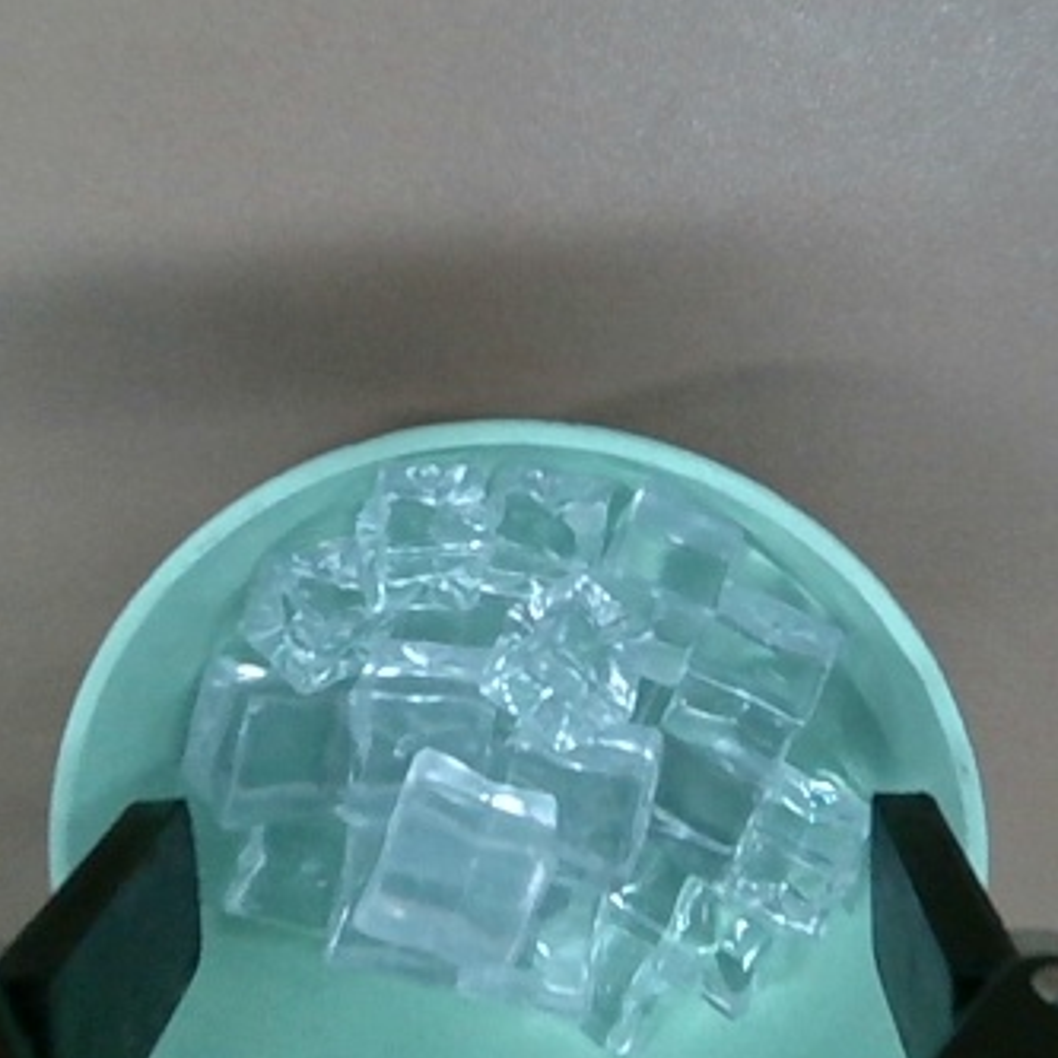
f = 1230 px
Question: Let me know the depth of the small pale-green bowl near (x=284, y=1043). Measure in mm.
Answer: 200 mm

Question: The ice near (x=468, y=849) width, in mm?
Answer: 28 mm

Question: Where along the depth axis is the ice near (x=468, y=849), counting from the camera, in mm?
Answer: 205 mm

